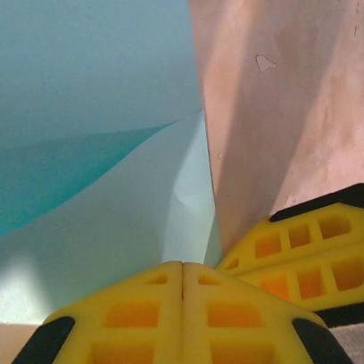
| the sheet at (x=44, y=70) left or right of hand | left |
| the sheet at (x=44, y=70) depth from viewpoint | 3.0 inches |
